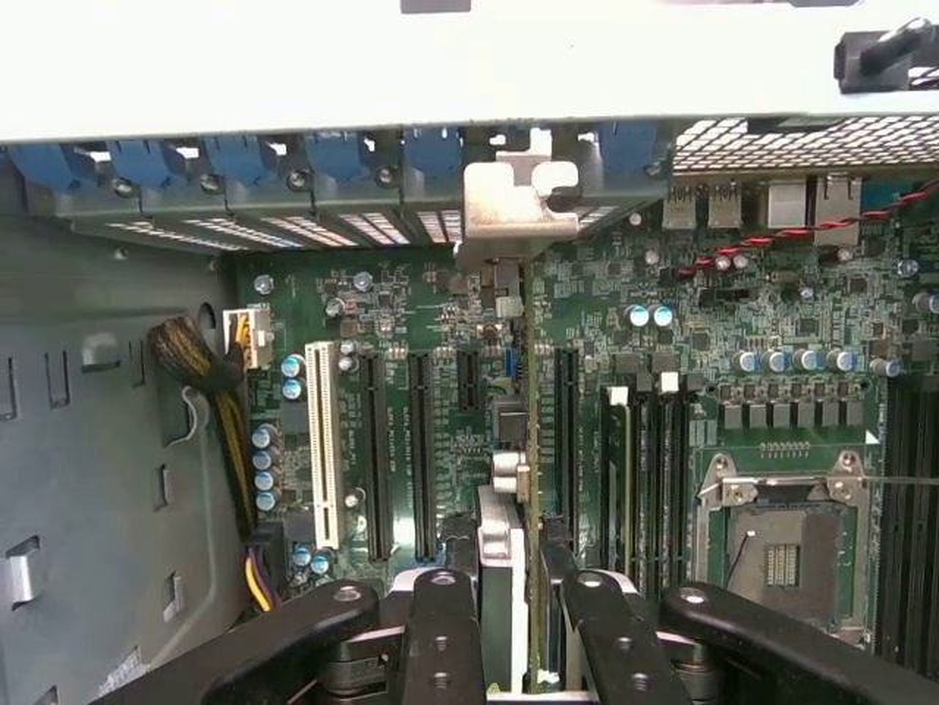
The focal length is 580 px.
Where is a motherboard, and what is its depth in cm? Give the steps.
Pixel: (722, 388)
Edge pixels: (253, 430), (927, 426)
Span in pixels = sqrt((927 - 253)^2 + (430 - 426)^2) = 674 px
Actual span ≈ 28.7 cm
Depth = focal length * actual span / span in pixels = 580 * 28.7 / 674 = 24.7 cm
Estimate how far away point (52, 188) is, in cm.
13.0
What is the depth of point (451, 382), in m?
0.246
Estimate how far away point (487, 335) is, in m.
0.243
